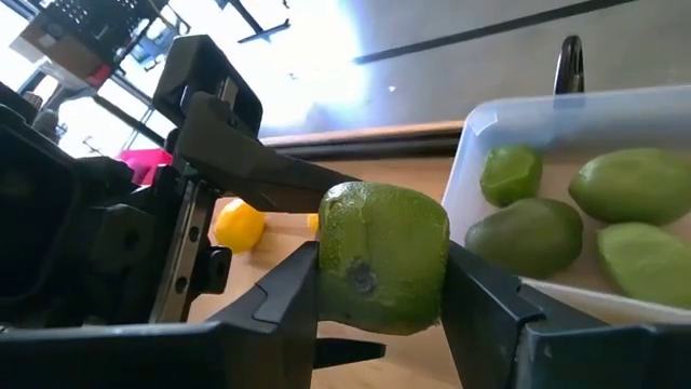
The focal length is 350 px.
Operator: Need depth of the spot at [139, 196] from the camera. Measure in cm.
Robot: Approx. 13.5 centimeters.
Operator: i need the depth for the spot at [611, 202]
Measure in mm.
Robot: Approx. 204 millimeters.
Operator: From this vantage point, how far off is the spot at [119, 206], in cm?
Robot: Approx. 12.5 centimeters.
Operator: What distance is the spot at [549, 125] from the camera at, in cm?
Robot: Approx. 24.5 centimeters.
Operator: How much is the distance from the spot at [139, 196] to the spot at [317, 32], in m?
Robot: Approx. 2.875 meters.
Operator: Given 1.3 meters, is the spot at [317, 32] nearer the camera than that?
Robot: No.
